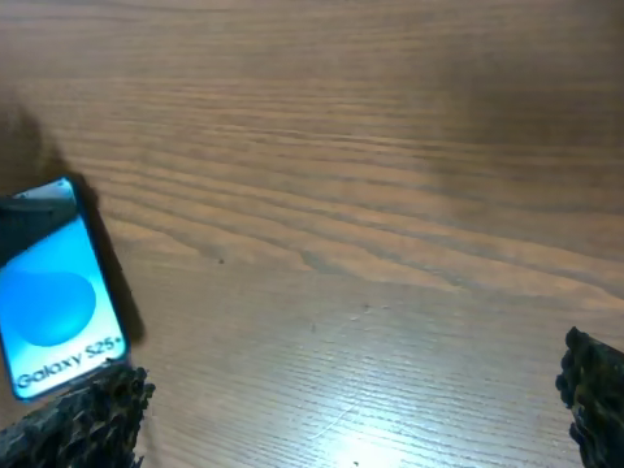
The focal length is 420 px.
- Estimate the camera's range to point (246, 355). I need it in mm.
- 291 mm
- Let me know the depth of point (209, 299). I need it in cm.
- 30.6 cm
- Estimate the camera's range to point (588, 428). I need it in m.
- 0.075 m
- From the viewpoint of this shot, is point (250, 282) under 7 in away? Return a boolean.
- false
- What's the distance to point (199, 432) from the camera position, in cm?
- 29.7 cm
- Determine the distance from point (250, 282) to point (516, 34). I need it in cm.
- 23.5 cm
